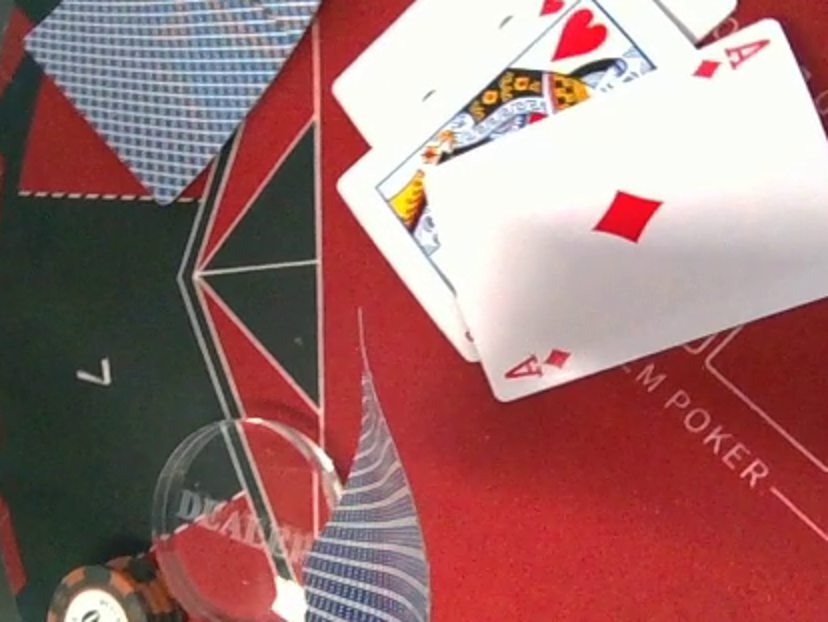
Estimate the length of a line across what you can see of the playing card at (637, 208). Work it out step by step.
Real span ≈ 5.9 cm
Endpoints: (599, 98), (684, 342)
Apparent span = sqrt((684 - 599)^2 + (342 - 98)^2) = 258 px
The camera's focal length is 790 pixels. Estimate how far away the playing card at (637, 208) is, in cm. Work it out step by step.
Distance from the camera = focal length * real span / apparent span = 790 * 5.9 / 258 = 18.1 cm
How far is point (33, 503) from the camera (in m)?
0.260
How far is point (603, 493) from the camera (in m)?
0.184
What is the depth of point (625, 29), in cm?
18.0
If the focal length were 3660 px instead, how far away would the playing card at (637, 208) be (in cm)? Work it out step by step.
Distance from the camera = focal length * real span / apparent span = 3660 * 5.9 / 258 = 83.7 cm
